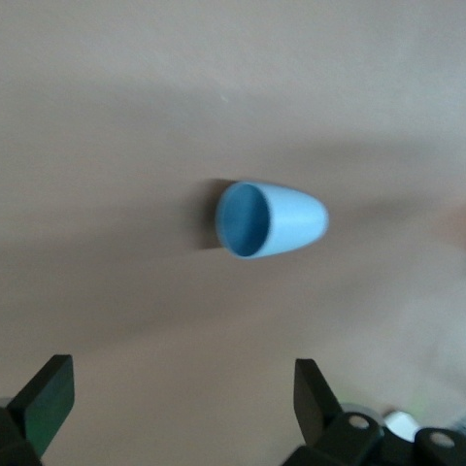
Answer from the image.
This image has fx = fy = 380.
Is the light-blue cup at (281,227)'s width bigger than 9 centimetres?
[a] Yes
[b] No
[b]

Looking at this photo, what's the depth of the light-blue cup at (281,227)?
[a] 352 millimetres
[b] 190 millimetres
[a]

